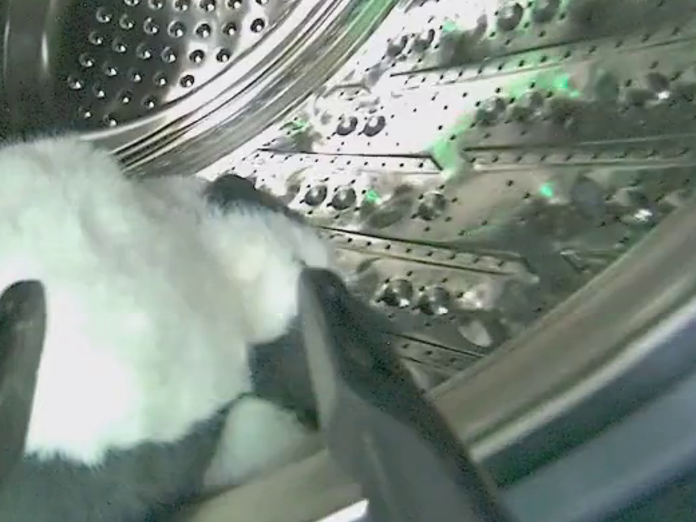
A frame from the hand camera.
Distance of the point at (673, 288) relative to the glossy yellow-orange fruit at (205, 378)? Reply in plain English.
I can't answer that: there isn't a glossy yellow-orange fruit in the photo.
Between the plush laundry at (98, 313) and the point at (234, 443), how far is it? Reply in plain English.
Looks like 1.9 inches.
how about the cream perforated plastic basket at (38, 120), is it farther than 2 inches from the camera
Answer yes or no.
I'd need a view that shows the cream perforated plastic basket, and this one doesn't.
